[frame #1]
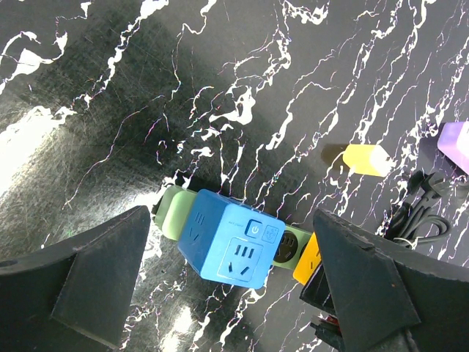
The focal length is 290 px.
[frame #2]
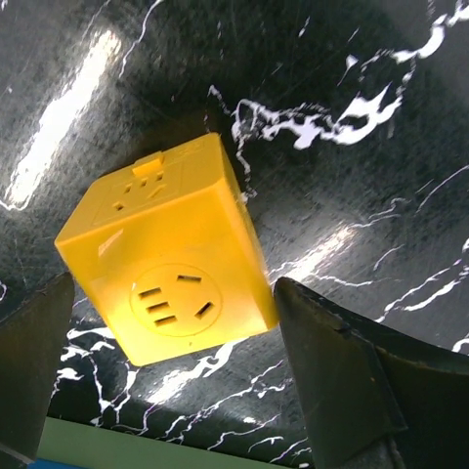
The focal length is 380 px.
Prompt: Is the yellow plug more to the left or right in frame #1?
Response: Right

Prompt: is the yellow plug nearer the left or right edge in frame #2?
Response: Left

